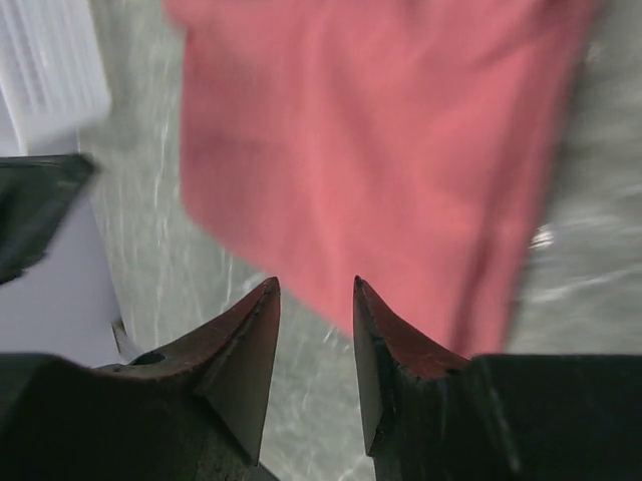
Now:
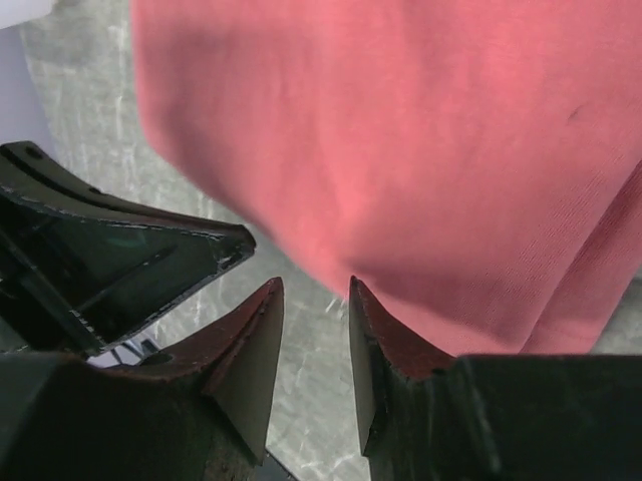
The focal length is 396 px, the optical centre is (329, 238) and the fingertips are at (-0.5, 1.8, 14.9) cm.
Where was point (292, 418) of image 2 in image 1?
[300, 442]
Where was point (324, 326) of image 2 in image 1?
[324, 352]
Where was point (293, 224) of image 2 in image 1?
[295, 270]
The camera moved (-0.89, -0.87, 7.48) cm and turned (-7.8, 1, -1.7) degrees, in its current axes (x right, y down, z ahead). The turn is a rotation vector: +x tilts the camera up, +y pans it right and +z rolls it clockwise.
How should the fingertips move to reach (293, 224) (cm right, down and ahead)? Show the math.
Same point in image 1: (295, 270)
Lens distortion: small
Corrected for the turn = (295, 270) rotated by (7.8, -1, 1.7) degrees = (288, 215)
Disparity in y = 215 − 224 = -9 px, too small to triangulate
Depth by eye ≈ 22.5 cm
Right of the camera = (x − centre x) × depth ÷ focal length = (293 − 329) × 22.5 ÷ 396 = -2.0 cm
Down from the camera = (y − centre y) × depth ÷ focal length = (224 − 238) × 22.5 ÷ 396 = -0.8 cm
Offset = (right, down, depth) − fingertips = (-2.0, -0.8, 22.5) − (-0.5, 1.8, 14.9) = (-1.5, -2.6, 7.6) cm
Between the fingers? no
